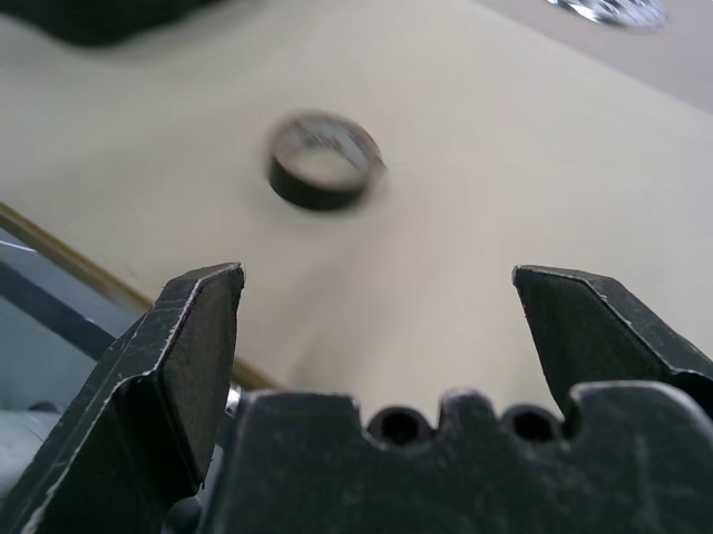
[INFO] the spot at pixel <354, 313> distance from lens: 16.1 cm
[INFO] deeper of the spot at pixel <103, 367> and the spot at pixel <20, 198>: the spot at pixel <20, 198>
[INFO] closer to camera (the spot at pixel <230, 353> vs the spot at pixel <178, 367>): the spot at pixel <178, 367>
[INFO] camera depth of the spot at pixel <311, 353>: 14.8 cm
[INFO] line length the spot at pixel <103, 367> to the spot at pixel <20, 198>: 13.5 cm
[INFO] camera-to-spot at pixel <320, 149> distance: 20.1 cm
